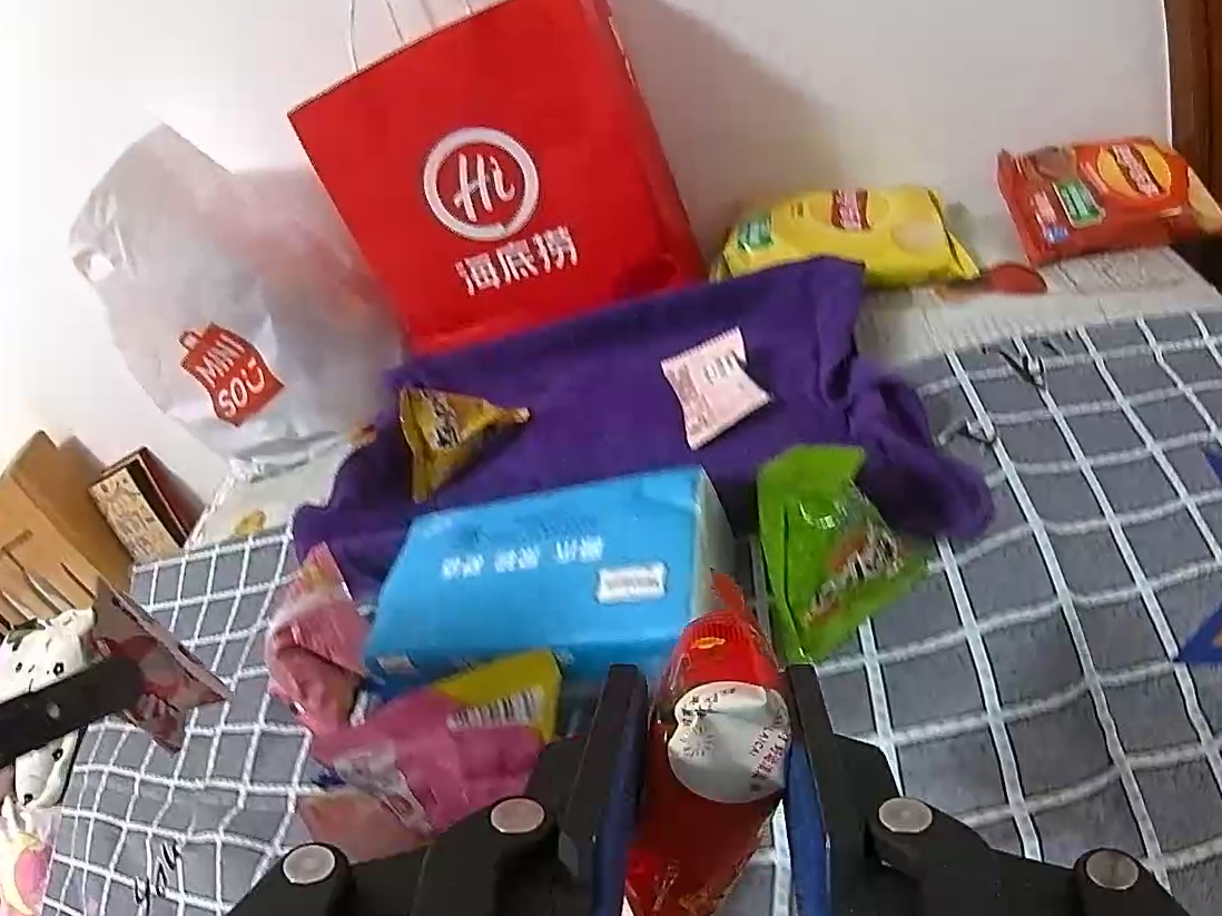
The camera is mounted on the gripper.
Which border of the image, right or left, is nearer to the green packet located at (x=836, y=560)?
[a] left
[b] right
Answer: b
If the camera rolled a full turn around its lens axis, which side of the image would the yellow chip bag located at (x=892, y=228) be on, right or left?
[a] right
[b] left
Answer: a
